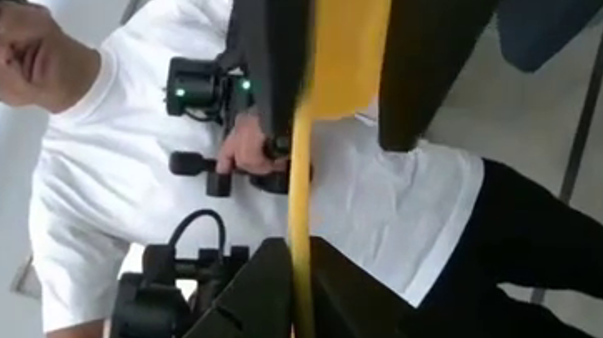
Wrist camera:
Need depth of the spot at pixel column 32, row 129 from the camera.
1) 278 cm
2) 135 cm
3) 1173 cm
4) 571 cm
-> 1) 278 cm
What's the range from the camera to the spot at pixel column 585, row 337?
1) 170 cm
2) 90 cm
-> 2) 90 cm
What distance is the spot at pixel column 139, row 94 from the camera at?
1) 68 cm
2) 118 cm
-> 1) 68 cm
